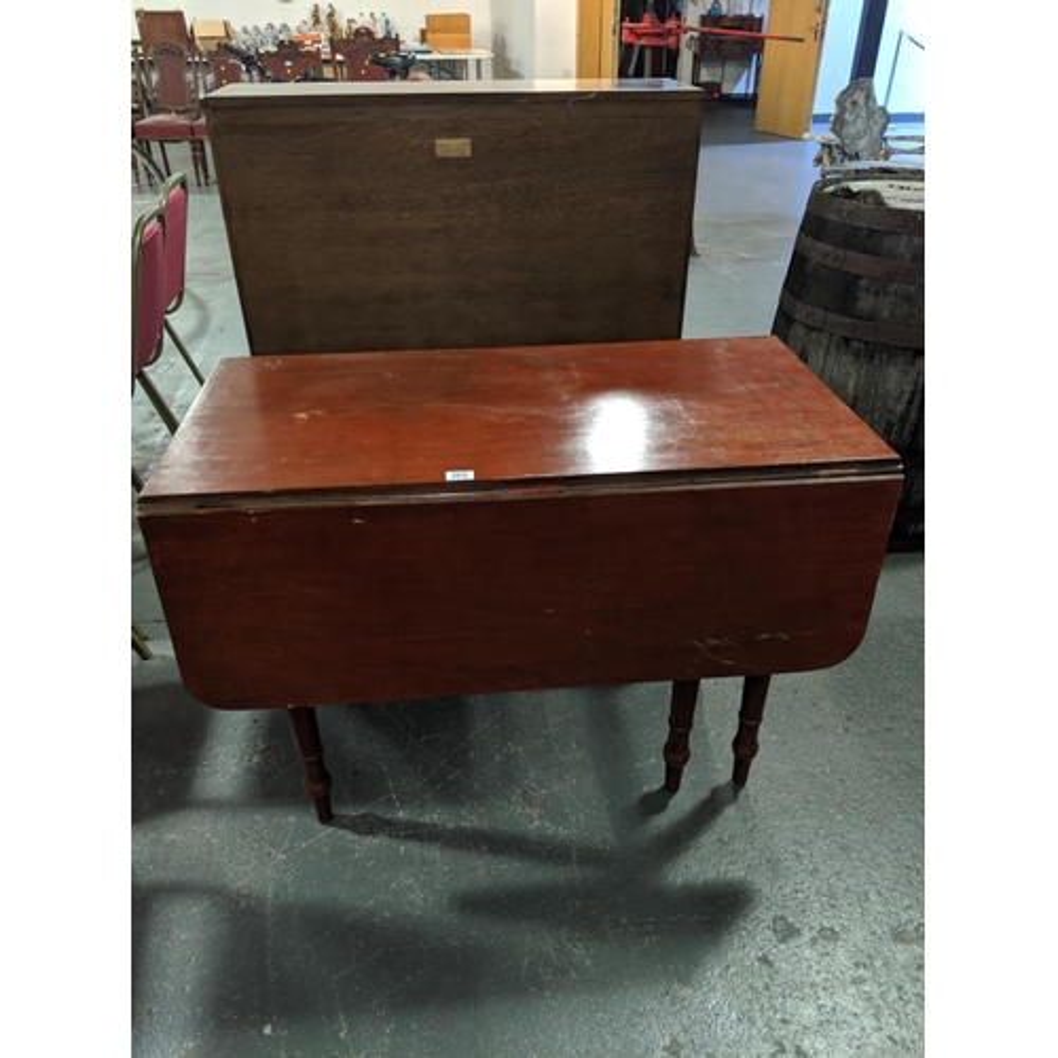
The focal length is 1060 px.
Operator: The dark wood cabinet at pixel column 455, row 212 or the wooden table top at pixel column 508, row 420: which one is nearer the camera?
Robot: wooden table top
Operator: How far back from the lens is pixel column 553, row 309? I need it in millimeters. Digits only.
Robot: 2044
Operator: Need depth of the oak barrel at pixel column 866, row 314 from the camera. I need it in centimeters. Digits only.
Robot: 225.7
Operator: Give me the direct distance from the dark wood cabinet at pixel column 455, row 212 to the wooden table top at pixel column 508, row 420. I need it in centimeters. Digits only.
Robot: 51.9
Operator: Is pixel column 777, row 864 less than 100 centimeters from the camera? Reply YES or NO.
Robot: NO.
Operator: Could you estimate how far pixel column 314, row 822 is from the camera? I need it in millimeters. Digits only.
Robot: 1915
